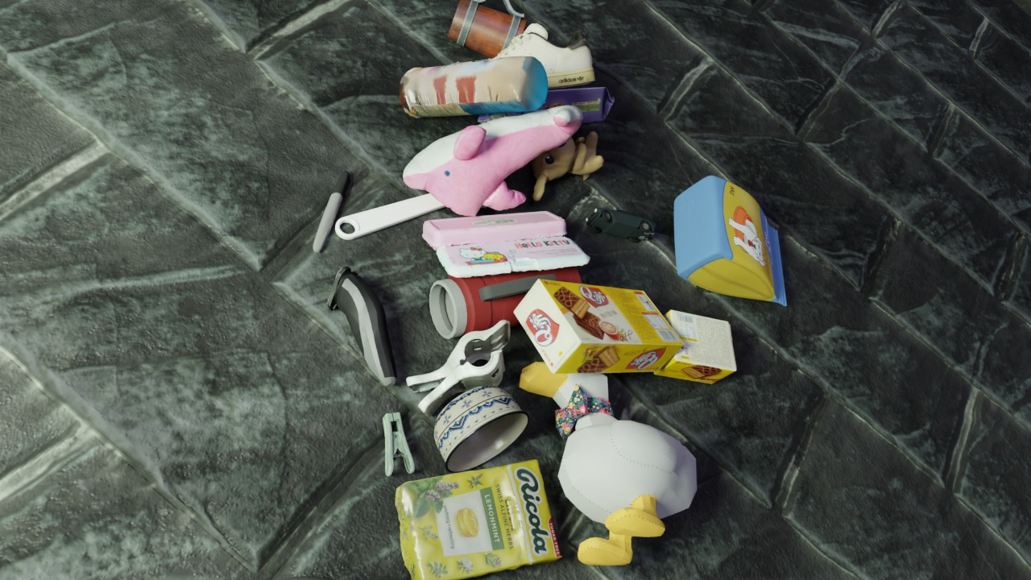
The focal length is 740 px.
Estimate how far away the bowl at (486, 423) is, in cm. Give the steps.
Opposite edges: (438, 449), (515, 401)
True size parallel to the image plane ~ 10.9 cm
Size in pixels = sqrt((515 - 438)**2 + (449 - 401)**2) = 91 px
Distance = focal length * true size / size in pixels = 740 * 10.9 / 91 = 88.6 cm
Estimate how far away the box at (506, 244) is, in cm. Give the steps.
Opposite edges: (437, 257), (578, 245)
True size parallel to the image plane ~ 19.4 cm
Size in pixels = sqrt((578 - 437)**2 + (257 - 245)**2) = 142 px
Distance = focal length * true size / size in pixels = 740 * 19.4 / 142 = 101.1 cm
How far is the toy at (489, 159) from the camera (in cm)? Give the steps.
Opposite edges: (403, 169), (581, 124)
True size parallel to the image plane ~ 25.7 cm
Size in pixels = sqrt((581 - 403)**2 + (169 - 124)**2) = 184 px
Distance = focal length * true size / size in pixels = 740 * 25.7 / 184 = 103.4 cm
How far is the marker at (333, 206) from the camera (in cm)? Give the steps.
Opposite edges: (348, 171), (315, 251)
True size parallel to the image plane ~ 11.7 cm
Size in pixels = sqrt((348 - 315)**2 + (251 - 171)**2) = 87 px
Distance = focal length * true size / size in pixels = 740 * 11.7 / 87 = 99.5 cm
